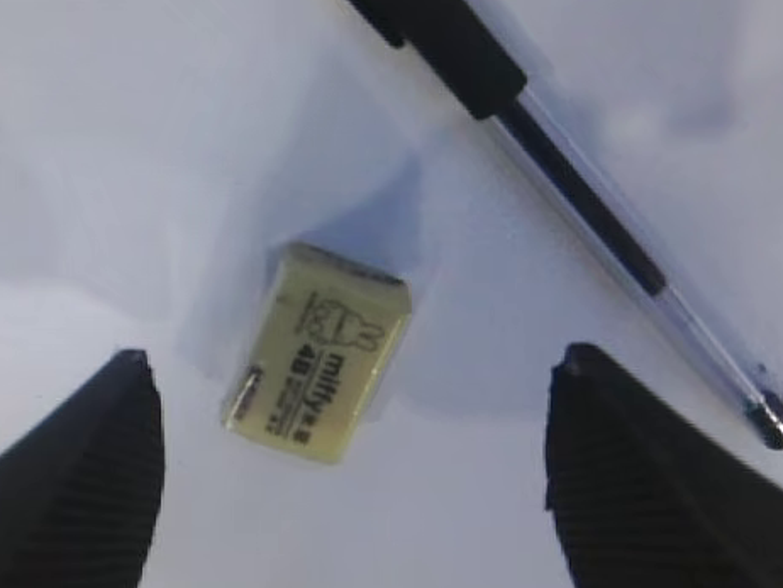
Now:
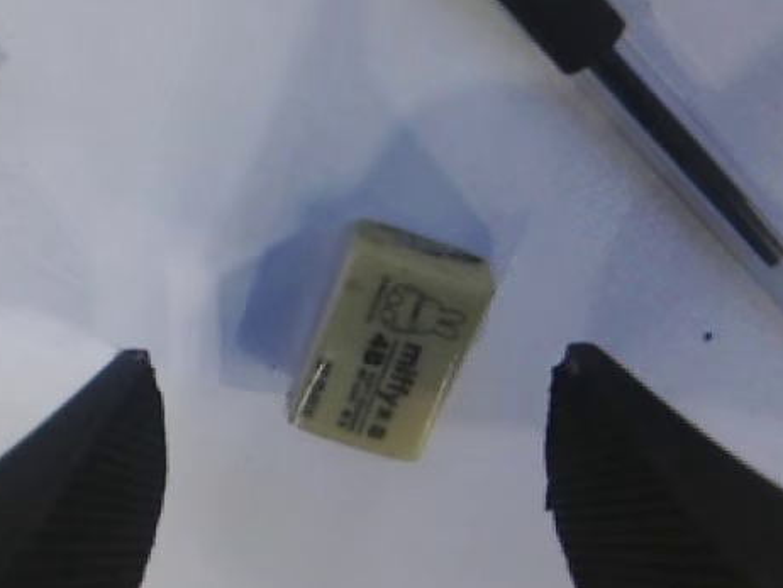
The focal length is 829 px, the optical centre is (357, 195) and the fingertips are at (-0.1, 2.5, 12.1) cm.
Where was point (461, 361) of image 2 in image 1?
[381, 371]
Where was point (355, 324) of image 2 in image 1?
[284, 335]
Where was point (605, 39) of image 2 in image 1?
[510, 91]
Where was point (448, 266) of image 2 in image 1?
[371, 286]
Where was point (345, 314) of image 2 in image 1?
[276, 325]
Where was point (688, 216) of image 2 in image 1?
[583, 250]
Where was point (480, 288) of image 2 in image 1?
[399, 306]
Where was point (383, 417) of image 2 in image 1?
[308, 422]
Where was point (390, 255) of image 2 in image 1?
[319, 273]
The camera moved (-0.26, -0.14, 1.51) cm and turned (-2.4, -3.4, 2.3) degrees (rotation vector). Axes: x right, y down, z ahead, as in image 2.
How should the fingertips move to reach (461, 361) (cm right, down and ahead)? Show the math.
Match in image 1: (381, 371)
Lens distortion: small
Without the rotation = (381, 371) rotated by (2.4, 3.4, -2.3) degrees = (436, 334)
Parallax in y = 334 - 361 = -27 px
Pixels from centre = 334 - 195 = 139 px
Depth = (focal length * move down - pixels from centre * move ahead) / parallax = (829 * (-0.14) - 139 * 1.51) / (-27) = (-116.06 - 209.89) / (-27) = -325.95 / (-27) = 12.1 cm
Right of the camera = (x - centre x) * depth / focal length = (461 - 357) * 12.1 / 829 = 1.5 cm
Down from the camera = (y - centre y) * depth / focal length = (361 - 195) * 12.1 / 829 = 2.4 cm
Offset = (right, down, depth) - fingertips = (1.5, 2.4, 12.1) - (-0.1, 2.5, 12.1) = (1.6, -0.1, 0.0) cm
Would the fingertips close on that exact spot? yes
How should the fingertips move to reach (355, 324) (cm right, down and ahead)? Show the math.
Match in image 1: (284, 335)
Lens distortion: small
Without the rotation = (284, 335) rotated by (2.4, 3.4, -2.3) degrees = (339, 301)
Parallax in y = 301 - 324 = -23 px
Pixels from centre = 301 - 195 = 106 px
Depth = (focal length * move down - pixels from centre * move ahead) / parallax = (829 * (-0.14) - 106 * 1.51) / (-23) = (-116.06 - 160.06) / (-23) = -276.12 / (-23) = 12.0 cm
Right of the camera = (x - centre x) * depth / focal length = (355 - 357) * 12.0 / 829 = 0.0 cm
Down from the camera = (y - centre y) * depth / focal length = (324 - 195) * 12.0 / 829 = 1.9 cm
Offset = (right, down, depth) - fingertips = (0.0, 1.9, 12.0) - (-0.1, 2.5, 12.1) = (0.1, -0.6, -0.1) cm
Would the fingertips close on that exact spot? yes
